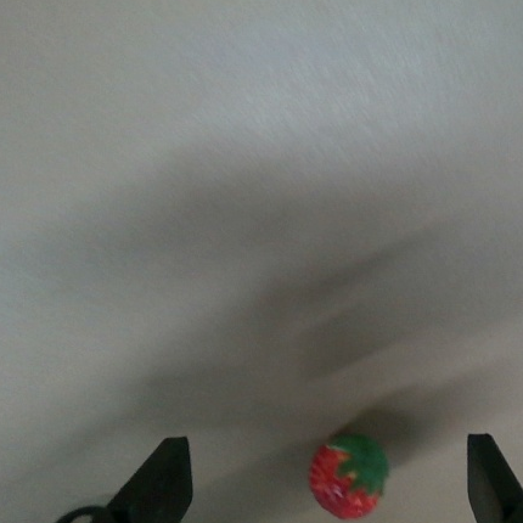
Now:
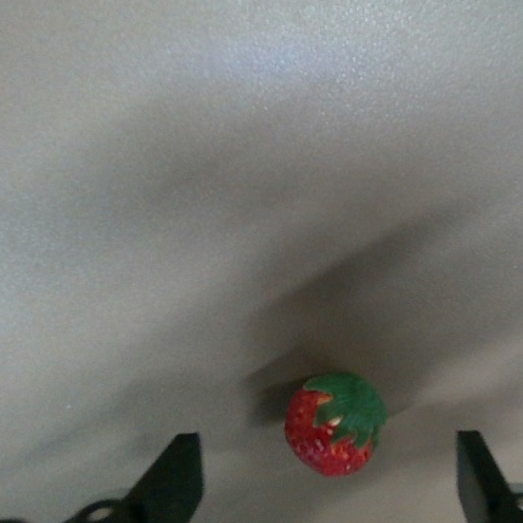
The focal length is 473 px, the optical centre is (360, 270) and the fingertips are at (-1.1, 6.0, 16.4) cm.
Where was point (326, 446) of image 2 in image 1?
[344, 494]
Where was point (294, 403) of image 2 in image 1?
[319, 458]
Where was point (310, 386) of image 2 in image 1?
[331, 445]
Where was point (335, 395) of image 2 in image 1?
[351, 454]
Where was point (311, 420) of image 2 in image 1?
[332, 472]
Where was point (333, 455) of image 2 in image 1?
[349, 501]
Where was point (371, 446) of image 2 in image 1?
[378, 495]
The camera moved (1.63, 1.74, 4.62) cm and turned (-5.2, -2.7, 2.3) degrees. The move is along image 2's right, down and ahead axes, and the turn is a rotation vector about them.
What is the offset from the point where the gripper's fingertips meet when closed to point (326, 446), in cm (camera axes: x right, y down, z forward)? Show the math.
Same point in image 1: (344, 494)
Lens distortion: small
Corrected for the turn = (344, 494) rotated by (5.2, 2.7, -2.3) degrees = (374, 443)
Parallax in x = 374 − 326 = 48 px
Pixels from centre = 374 − 360 = 14 px
Depth = (focal length × move right − pixels from centre × move ahead) ÷ parallax = (473 × 1.63 − 14 × 4.62) ÷ 48 = (770.99 − 64.68) ÷ 48 = 706.31 ÷ 48 = 14.7 cm
Right of the camera = (x − centre x) × depth ÷ focal length = (326 − 360) × 14.7 ÷ 473 = -1.1 cm
Down from the camera = (y − centre y) × depth ÷ focal length = (446 − 270) × 14.7 ÷ 473 = 5.5 cm
From the fingertips = (right, down, depth) − fingertips = (-1.1, 5.5, 14.7) − (-1.1, 6.0, 16.4) = (0.0, -0.5, -1.7) cm
Between the fingers? yes
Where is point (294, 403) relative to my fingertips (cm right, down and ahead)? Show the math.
Same point in image 1: (319, 458)
Lens distortion: small
Corrected for the turn = (319, 458) rotated by (5.2, 2.7, -2.3) degrees = (349, 410)
Parallax in x = 349 − 294 = 55 px
Pixels from centre = 349 − 360 = -11 px
Depth = (focal length × move right − pixels from centre × move ahead) ÷ parallax = (473 × 1.63 − (-11) × 4.62) ÷ 55 = (770.99 − (-50.82)) ÷ 55 = 821.81 ÷ 55 = 14.9 cm
Right of the camera = (x − centre x) × depth ÷ focal length = (294 − 360) × 14.9 ÷ 473 = -2.1 cm
Down from the camera = (y − centre y) × depth ÷ focal length = (403 − 270) × 14.9 ÷ 473 = 4.2 cm
From the fingertips = (right, down, depth) − fingertips = (-2.1, 4.2, 14.9) − (-1.1, 6.0, 16.4) = (-1.0, -1.8, -1.5) cm
Between the fingers? no
